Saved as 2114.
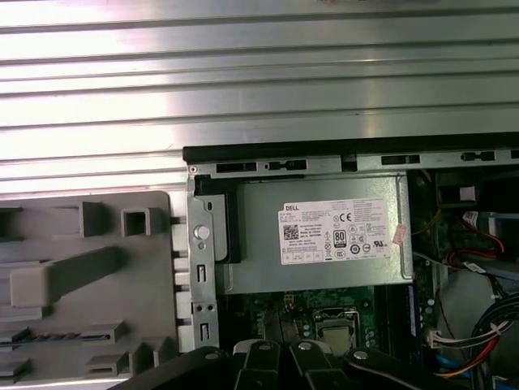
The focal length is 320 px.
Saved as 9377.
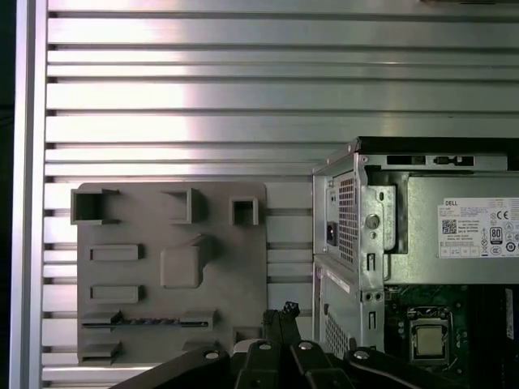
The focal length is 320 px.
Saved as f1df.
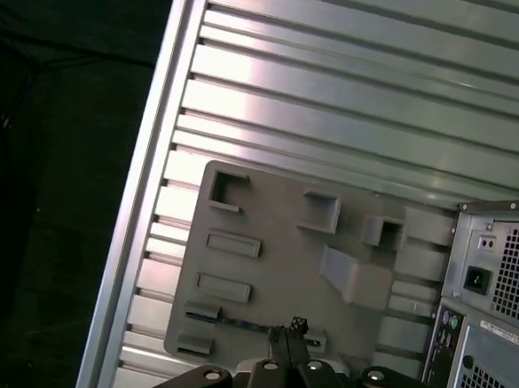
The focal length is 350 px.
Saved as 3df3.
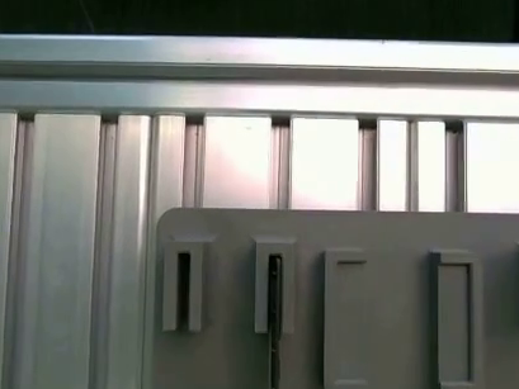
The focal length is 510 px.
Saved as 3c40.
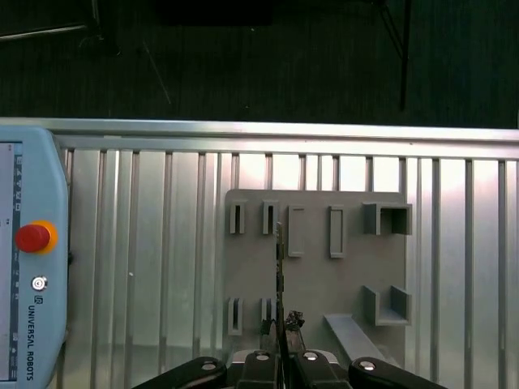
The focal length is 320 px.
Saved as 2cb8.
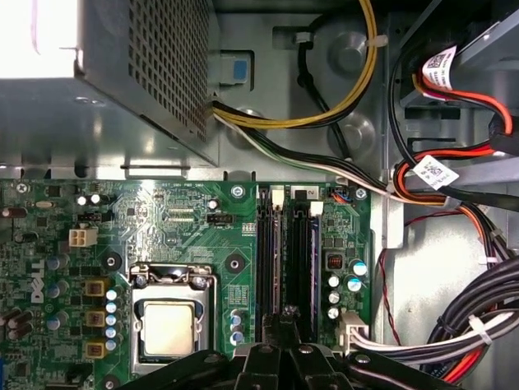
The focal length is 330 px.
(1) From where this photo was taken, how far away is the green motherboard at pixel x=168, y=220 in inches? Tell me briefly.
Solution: 7.7 inches from the camera.
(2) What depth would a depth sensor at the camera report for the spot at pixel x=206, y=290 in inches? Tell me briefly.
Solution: Looks like 7.5 inches.
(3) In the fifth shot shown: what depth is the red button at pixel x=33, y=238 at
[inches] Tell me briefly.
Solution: The red button at pixel x=33, y=238 sits about 12.8 inches away.
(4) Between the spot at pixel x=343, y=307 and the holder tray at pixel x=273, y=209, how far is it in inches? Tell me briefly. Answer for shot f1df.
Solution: I'd say 5.0 inches.
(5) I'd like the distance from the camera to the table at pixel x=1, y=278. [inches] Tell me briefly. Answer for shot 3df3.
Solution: Roughly 8.9 inches.
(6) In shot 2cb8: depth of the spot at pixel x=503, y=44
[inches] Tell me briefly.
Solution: The camera is 4.7 inches from the spot at pixel x=503, y=44.
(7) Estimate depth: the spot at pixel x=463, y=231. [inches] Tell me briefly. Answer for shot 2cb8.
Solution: I'd estimate 8.1 inches.
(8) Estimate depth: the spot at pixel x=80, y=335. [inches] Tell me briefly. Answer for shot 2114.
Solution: About 13.8 inches from the camera.
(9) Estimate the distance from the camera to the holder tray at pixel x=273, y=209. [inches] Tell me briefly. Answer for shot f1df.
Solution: About 14.5 inches from the camera.
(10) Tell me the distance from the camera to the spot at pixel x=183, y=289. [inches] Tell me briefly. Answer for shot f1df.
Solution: The camera is 14.3 inches from the spot at pixel x=183, y=289.
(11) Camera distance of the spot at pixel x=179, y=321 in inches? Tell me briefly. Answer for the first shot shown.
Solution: Somewhere near 14.8 inches.
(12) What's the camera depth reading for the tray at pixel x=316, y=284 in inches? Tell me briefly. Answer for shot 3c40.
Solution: It's about 14.4 inches away.
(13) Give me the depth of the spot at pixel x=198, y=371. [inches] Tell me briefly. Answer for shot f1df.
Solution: Approximately 4.3 inches.
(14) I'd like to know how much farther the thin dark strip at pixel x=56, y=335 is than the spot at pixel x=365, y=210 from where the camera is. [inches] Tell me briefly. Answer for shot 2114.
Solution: I'd say 5.2 inches.
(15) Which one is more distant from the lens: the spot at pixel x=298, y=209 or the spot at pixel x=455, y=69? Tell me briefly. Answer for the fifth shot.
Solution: The farther one is the spot at pixel x=455, y=69.
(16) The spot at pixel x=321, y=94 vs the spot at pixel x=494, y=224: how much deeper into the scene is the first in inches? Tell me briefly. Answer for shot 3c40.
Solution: Around 31.4 inches deeper.
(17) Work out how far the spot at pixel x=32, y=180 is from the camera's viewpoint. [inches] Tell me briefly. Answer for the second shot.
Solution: Roughly 14.9 inches.
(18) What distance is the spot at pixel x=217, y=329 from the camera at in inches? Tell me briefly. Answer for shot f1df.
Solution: Around 14.2 inches.
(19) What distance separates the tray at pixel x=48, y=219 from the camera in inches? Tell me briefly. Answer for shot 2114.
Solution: I'd say 14.5 inches.
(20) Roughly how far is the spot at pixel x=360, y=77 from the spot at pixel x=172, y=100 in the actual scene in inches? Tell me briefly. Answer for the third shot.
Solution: It comes to 8.1 inches.
